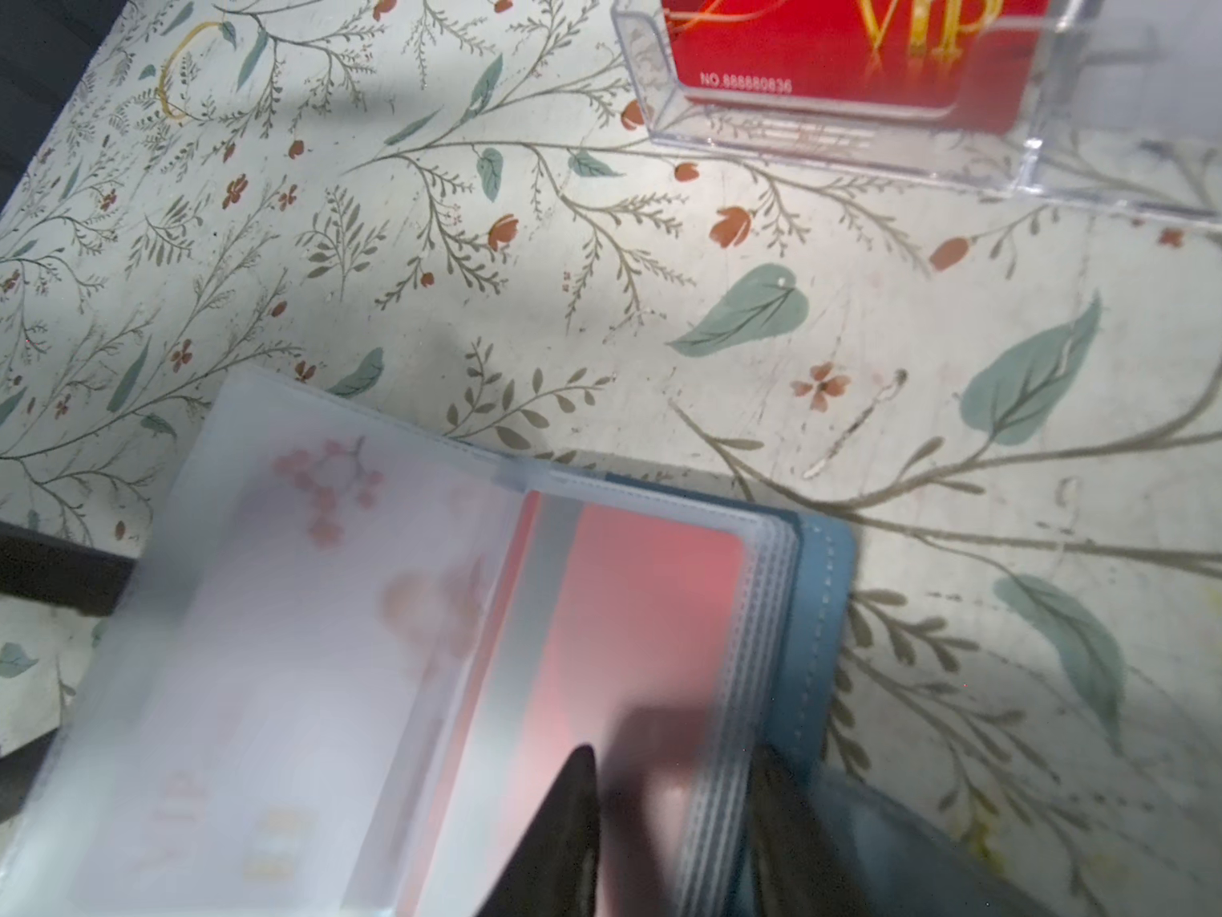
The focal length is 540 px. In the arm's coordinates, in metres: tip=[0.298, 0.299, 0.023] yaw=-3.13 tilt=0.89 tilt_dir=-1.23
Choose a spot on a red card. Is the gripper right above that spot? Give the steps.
Red card: at (651, 635)
Where the gripper would land: (672, 778)
Offset right in the picture ≈ -0.004 m
Offset up in the picture ≈ 0.022 m
Picture right, in the arm's axes = (cos(yaw), sin(yaw)) = (cos(-3.13), sin(-3.13)) = (-1.000, -0.012)
Picture up, in the arm's axes = (-sin(yaw), cos(yaw)) = (0.012, -1.000)
Move = offset right × picture right + offset up × picture up = -0.004 × (-1.000, -0.012) + 0.022 × (0.012, -1.000) = (0.004, -0.022) m
Target = tip + move = (0.298, 0.299) + (0.004, -0.022) = (0.302, 0.277) m
Length of the move = √(0.004² + (-0.022)²) = 0.022 m
Lined up (within 0.02 m)? 0.022 ≥ 0.02, so no
